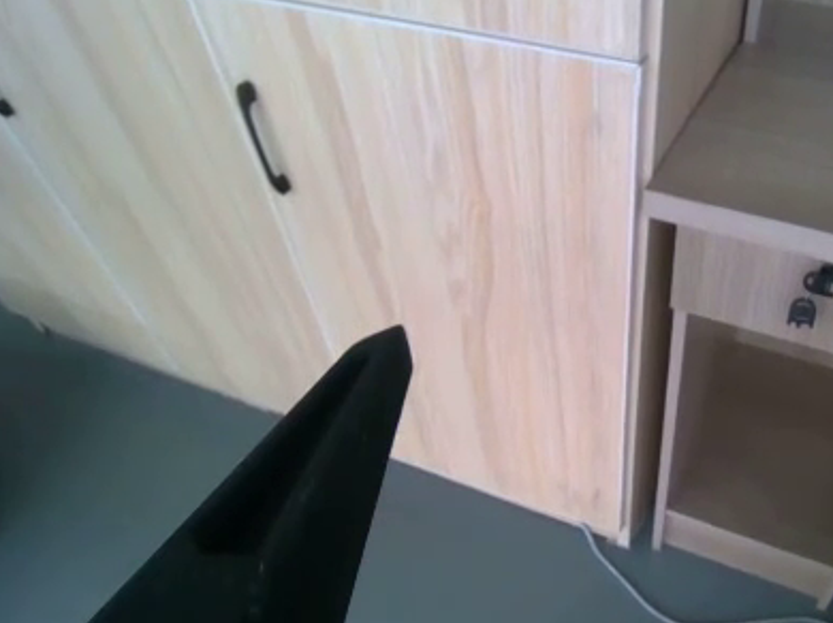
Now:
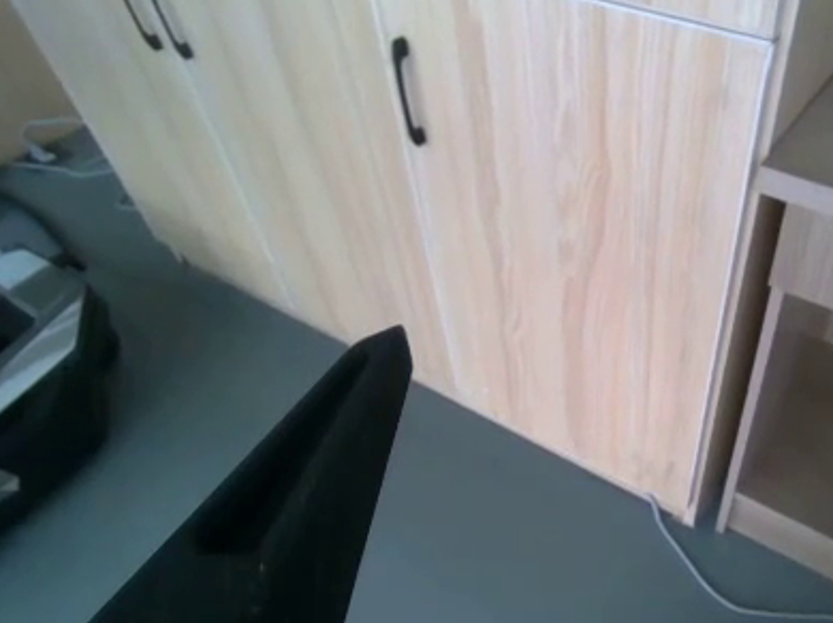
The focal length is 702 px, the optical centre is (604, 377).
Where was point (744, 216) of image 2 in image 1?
[636, 242]
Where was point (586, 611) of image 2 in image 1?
out of view
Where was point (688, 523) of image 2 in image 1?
[623, 545]
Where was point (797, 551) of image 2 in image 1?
[735, 559]
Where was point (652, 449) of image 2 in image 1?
[576, 477]
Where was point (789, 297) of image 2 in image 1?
[693, 318]
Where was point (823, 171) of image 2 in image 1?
[709, 190]
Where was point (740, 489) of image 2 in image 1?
[670, 506]
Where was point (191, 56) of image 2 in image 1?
[11, 113]
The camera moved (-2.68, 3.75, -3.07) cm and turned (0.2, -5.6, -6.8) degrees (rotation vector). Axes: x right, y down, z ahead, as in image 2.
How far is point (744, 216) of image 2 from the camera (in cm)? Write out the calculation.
Same point in image 1: (636, 242)
Lens distortion: small
With the camera's turn undone = (636, 242) rotated by (-0.2, 5.6, 6.8) degrees = (721, 252)
Shift in y = 252 - 216 = 36 px
Pixels from centre = 252 - 377 = -125 px
Depth = (focal length × move down - pixels from centre × move ahead) / shift = (702 × 3.75 - (-125) × (-3.07)) / 36 = (2632.5 - 383.75) / 36 = 2248.75 / 36 = 62.5 cm
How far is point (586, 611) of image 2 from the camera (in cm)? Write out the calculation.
Same point in image 1: out of view, so can't triangulate
Depth ≈ 96.9 cm
